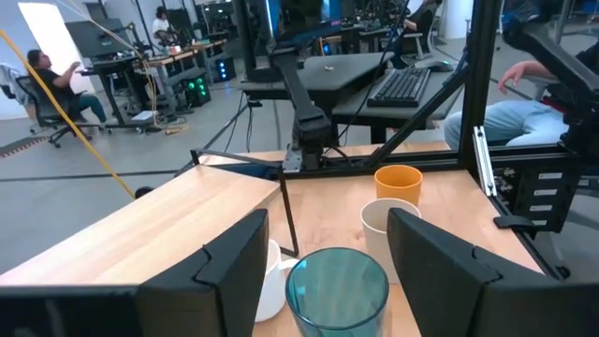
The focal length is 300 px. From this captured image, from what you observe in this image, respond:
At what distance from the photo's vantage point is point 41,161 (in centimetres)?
367.8

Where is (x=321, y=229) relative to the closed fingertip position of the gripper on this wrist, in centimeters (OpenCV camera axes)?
(2.9, 9.2, 48.0)

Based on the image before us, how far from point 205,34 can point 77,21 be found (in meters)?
1.684

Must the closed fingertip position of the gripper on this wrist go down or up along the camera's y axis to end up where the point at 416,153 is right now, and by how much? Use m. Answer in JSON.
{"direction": "up", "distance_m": 0.069}

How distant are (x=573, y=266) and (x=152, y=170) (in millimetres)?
3181

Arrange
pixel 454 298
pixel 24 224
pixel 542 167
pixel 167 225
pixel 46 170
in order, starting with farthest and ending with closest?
pixel 46 170
pixel 24 224
pixel 542 167
pixel 167 225
pixel 454 298

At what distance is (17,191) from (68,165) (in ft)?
1.805

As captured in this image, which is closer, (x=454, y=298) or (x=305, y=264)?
(x=454, y=298)

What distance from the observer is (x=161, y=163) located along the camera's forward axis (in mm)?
3094

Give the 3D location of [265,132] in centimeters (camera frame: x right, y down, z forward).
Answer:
(-38.1, -42.2, 320.8)

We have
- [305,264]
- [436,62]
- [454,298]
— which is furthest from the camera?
[436,62]

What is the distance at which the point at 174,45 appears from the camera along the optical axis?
14.565 feet

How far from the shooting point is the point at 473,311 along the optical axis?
0.062 meters

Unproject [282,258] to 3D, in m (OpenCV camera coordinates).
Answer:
(-0.033, 0.150, 0.529)

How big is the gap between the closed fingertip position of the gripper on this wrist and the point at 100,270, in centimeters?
33.5

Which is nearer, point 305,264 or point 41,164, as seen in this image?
point 305,264

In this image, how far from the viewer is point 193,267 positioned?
65 millimetres

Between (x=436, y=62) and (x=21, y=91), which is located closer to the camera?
(x=436, y=62)

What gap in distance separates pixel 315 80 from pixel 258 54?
0.889ft

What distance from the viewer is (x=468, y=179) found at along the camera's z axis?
68.0cm

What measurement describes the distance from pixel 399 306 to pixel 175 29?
502.3 centimetres

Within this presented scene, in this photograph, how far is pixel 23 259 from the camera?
199.3 cm

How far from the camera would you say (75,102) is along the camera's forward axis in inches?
147.44

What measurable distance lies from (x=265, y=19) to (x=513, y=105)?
4.453 ft

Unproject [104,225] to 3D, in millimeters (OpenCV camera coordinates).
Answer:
(-272, 73, 416)

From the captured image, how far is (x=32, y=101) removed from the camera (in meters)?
3.828

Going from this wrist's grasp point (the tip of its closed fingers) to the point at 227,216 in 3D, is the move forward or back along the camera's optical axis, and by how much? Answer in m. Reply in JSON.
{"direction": "forward", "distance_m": 0.287}
